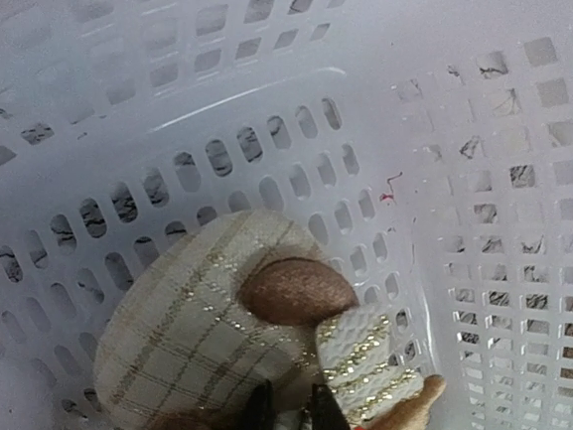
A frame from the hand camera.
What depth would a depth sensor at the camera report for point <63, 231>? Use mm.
The camera is 77 millimeters from point <63, 231>.
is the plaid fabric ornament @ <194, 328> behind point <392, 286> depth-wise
no
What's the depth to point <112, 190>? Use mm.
82 millimeters or so.
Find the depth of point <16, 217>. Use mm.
Its depth is about 70 millimeters.
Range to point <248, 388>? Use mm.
71 millimeters, roughly.
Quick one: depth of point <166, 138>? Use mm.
Looks like 87 millimeters.
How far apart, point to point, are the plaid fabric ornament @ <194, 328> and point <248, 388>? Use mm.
Best guess: 20 millimeters.
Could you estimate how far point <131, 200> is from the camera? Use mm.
Roughly 84 millimeters.
